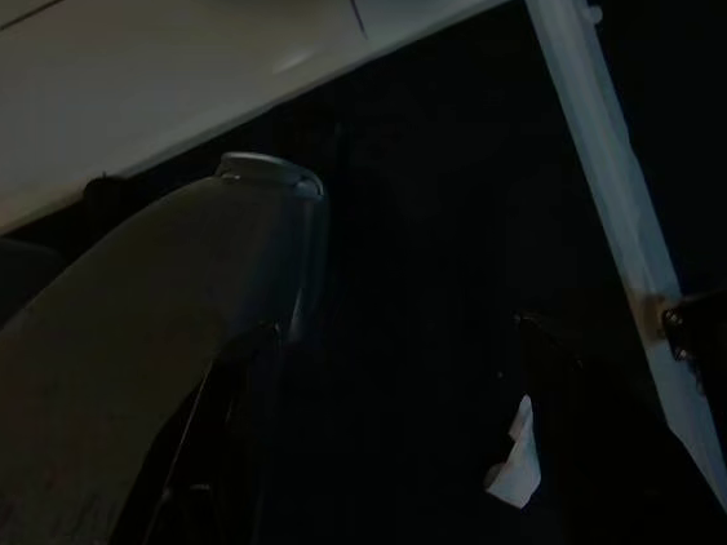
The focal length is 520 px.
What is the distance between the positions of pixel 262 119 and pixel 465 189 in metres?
0.252

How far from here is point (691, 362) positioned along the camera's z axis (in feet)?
1.910

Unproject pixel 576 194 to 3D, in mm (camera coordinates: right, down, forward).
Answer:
(240, -88, 591)

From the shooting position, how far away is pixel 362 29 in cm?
61.7

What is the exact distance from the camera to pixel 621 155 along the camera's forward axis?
0.594 metres

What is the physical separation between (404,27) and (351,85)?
97 millimetres

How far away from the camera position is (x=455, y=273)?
0.601 meters

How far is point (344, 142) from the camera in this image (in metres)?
0.599

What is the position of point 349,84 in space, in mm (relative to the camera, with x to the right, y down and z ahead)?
(-17, -218, 602)

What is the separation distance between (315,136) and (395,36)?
6.04 inches

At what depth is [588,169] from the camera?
59.3 centimetres

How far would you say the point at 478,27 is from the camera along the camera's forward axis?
1.921 feet

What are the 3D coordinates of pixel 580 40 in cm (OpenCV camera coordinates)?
(24.6, -26.3, 58.8)

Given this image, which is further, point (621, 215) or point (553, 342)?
point (621, 215)

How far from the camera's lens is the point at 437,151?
593mm

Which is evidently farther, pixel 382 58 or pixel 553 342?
pixel 382 58

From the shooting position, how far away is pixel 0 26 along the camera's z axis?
64.8 cm

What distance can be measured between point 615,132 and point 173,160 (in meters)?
0.519

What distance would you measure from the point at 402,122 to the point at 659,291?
353 mm

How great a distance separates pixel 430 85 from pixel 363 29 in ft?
0.369

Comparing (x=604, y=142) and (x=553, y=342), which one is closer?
(x=553, y=342)
